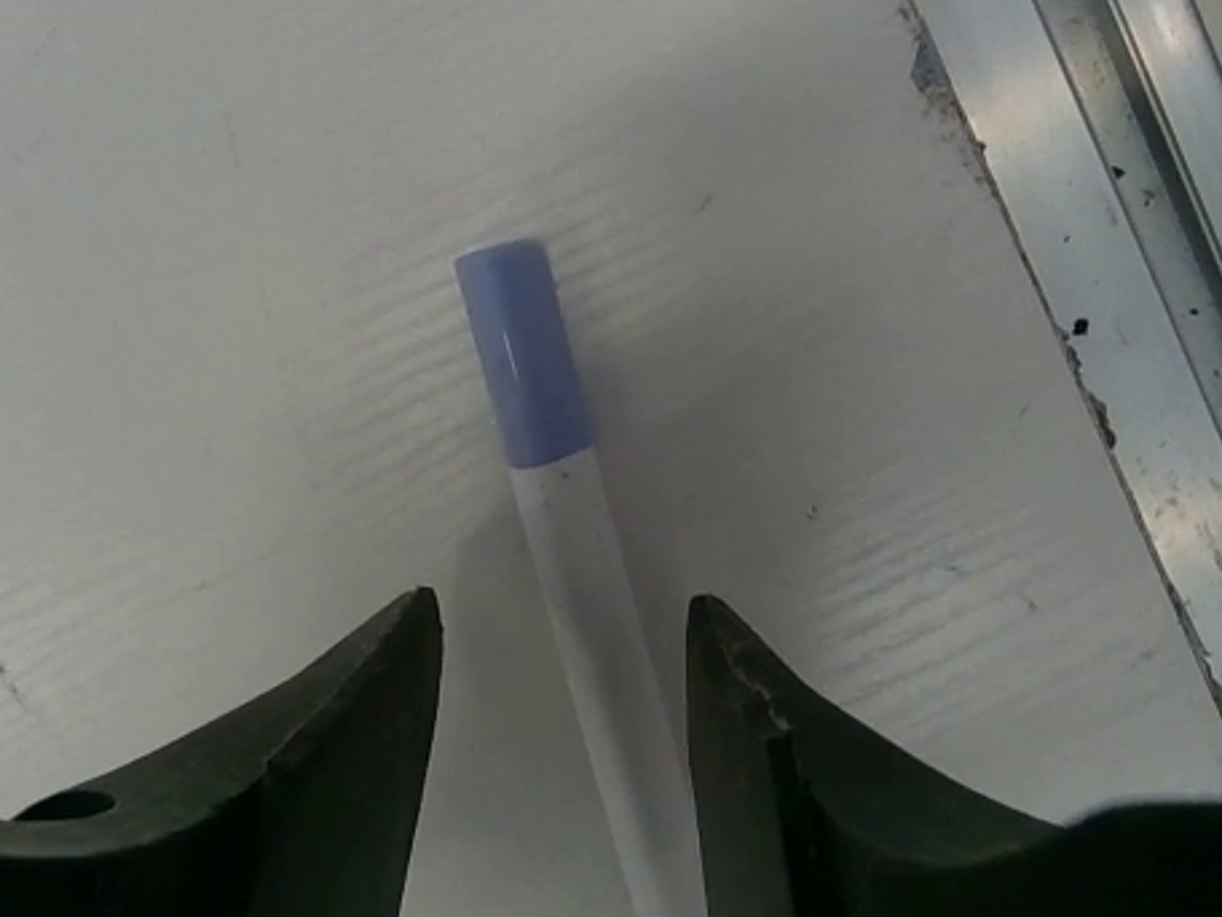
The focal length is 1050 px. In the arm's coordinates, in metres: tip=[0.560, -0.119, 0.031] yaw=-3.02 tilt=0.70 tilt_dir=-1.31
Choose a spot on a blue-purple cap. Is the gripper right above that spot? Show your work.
Blue-purple cap: pixel (515, 325)
Where the gripper would land: (571, 597)
Error right in the picture ~ -0.007 m
Error up in the picture ~ 0.041 m
Picture right, in the arm's axes = (cos(yaw), sin(yaw)) = (cos(-3.02), sin(-3.02)) = (-0.993, -0.121)
Picture up, in the arm's axes = (-sin(yaw), cos(yaw)) = (0.121, -0.993)
Move = error right * picture right + error up * picture up = -0.007 * (-0.993, -0.121) + 0.041 * (0.121, -0.993) = (0.012, -0.040) m
Goal = tip + move = (0.560, -0.119) + (0.012, -0.040) = (0.572, -0.159) m
Length of the move = sqrt(0.012**2 + (-0.040)**2) = 0.042 m
Lined up (within 0.02 m)? 0.042 >= 0.02, so no
